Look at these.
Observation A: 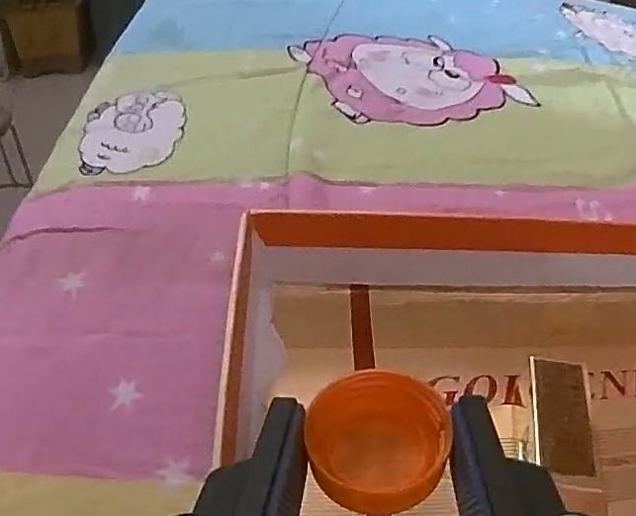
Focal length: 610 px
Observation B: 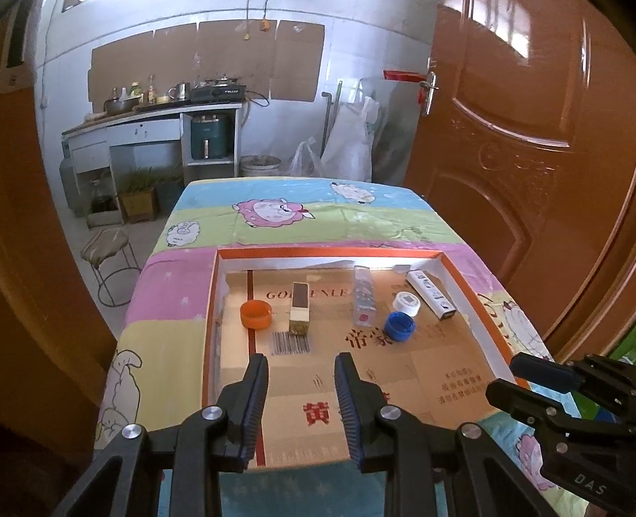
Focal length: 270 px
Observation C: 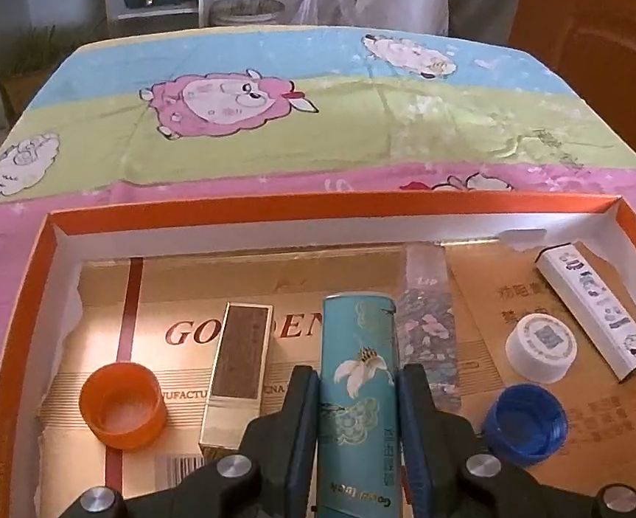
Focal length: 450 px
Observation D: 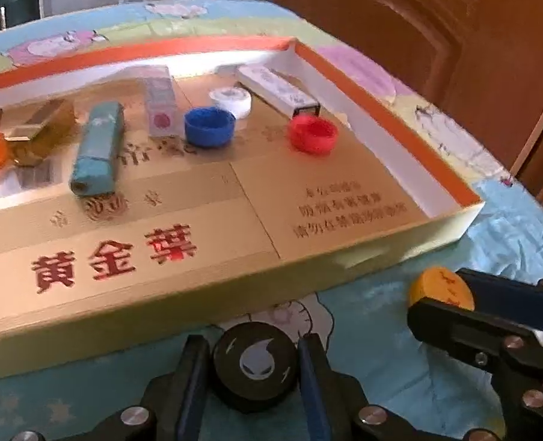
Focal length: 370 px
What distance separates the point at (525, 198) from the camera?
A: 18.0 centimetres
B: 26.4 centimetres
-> B: 26.4 centimetres
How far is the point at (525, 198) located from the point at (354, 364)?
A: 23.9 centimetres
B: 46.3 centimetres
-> A: 23.9 centimetres
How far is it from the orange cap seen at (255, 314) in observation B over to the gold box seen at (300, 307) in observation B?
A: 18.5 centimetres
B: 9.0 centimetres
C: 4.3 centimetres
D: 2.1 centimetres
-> C: 4.3 centimetres
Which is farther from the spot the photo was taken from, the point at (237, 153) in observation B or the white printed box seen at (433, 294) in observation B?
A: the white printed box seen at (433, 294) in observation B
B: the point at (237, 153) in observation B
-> B: the point at (237, 153) in observation B
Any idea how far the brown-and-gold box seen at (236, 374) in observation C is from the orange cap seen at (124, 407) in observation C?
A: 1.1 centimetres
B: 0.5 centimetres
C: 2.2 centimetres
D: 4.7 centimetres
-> D: 4.7 centimetres
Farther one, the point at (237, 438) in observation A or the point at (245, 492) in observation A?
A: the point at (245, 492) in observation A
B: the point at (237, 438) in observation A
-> B: the point at (237, 438) in observation A
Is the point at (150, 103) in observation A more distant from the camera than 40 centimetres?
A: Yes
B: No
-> B: No
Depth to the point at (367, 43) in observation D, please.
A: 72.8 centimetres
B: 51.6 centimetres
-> A: 72.8 centimetres
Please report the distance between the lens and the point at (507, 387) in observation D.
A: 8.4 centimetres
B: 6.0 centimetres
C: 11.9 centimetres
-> A: 8.4 centimetres
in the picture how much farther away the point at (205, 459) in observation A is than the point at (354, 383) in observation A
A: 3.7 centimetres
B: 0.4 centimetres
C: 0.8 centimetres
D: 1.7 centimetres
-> A: 3.7 centimetres
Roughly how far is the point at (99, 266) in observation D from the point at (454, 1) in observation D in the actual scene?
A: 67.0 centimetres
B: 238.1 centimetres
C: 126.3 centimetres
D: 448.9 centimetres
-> A: 67.0 centimetres
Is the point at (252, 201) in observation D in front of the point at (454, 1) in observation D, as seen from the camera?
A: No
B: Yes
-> B: Yes
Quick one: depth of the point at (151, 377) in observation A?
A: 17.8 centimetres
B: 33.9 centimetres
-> A: 17.8 centimetres
